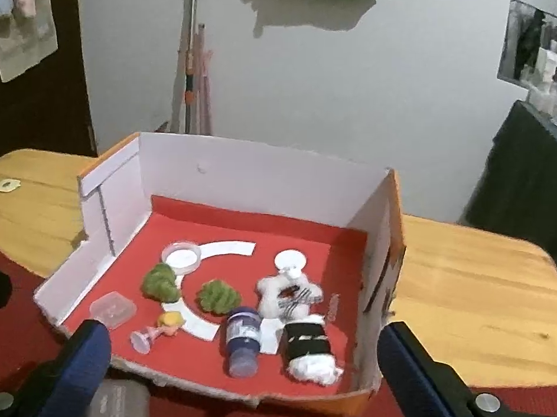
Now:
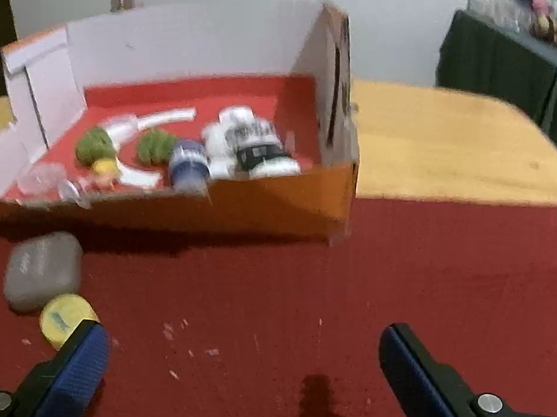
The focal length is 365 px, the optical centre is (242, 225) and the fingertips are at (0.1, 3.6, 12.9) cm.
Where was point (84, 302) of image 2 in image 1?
out of view
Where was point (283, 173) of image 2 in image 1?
[320, 384]
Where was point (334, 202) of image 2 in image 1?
[351, 408]
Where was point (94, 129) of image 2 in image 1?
[161, 266]
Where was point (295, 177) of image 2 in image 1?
[326, 399]
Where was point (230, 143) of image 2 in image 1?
[281, 305]
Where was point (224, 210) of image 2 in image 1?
[268, 405]
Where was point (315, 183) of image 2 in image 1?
[339, 402]
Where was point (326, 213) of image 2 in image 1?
[344, 413]
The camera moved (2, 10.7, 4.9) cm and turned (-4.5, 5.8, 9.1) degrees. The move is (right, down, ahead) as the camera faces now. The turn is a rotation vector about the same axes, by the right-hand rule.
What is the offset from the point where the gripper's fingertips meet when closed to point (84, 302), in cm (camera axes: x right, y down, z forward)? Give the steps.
In image 1: out of view, so can't triangulate
Depth ≈ 16.8 cm
Right of the camera ≈ -7.9 cm
Down from the camera ≈ 3.9 cm
Offset = (right, down, depth) - fingertips = (-7.9, 3.9, 16.8) - (0.1, 3.6, 12.9) = (-8.0, 0.3, 3.9) cm
Is that point where the fingertips would close? no
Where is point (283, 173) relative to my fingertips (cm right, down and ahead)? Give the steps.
In image 1: (320, 384)
Lens distortion: too large to triangulate
Depth ≈ 16.4 cm
Right of the camera = (x - centre x) * depth / focal length = (283 - 242) * 16.4 / 365 = 1.8 cm
Down from the camera = (y - centre y) * depth / focal length = (173 - 225) * 16.4 / 365 = -2.3 cm
Offset = (right, down, depth) - fingertips = (1.8, -2.3, 16.4) - (0.1, 3.6, 12.9) = (1.7, -5.9, 3.5) cm
Is that point where the fingertips would close? no
